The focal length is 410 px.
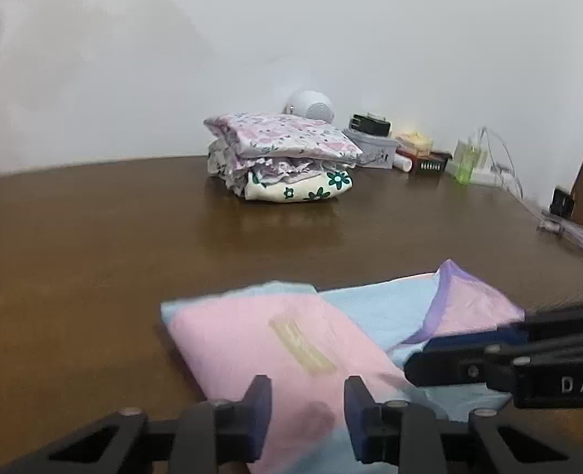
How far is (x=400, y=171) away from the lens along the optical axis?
0.833m

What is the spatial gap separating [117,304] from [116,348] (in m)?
0.048

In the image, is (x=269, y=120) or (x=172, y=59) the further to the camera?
(x=172, y=59)

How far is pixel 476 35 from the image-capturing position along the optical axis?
892 millimetres

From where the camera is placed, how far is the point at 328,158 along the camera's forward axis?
50.9 centimetres

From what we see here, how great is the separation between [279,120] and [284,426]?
433 millimetres

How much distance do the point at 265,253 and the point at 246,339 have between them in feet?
0.551

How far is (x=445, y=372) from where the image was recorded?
0.632 feet

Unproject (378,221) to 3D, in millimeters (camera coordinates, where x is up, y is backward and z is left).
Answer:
(21, -513, -111)

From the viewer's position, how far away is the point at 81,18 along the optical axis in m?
0.484

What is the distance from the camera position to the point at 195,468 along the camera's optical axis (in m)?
0.066

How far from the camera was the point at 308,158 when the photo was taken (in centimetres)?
50.2

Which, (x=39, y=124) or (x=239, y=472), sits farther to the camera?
(x=39, y=124)

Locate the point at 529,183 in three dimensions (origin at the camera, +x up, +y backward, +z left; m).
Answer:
(0.225, -1.328, -0.880)

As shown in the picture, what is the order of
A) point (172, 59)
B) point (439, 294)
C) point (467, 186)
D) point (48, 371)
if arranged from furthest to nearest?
point (467, 186) → point (172, 59) → point (439, 294) → point (48, 371)

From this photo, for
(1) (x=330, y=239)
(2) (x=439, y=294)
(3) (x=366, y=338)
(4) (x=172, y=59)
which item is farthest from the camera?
(4) (x=172, y=59)

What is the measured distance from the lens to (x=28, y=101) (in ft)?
1.616

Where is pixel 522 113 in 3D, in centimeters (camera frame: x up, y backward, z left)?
(42.7, -113.9, -74.3)

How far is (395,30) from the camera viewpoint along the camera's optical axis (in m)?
0.775

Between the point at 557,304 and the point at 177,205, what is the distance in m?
0.454

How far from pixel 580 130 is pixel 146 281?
1617 millimetres

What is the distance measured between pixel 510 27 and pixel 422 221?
837 mm

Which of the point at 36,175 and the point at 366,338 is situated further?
the point at 36,175
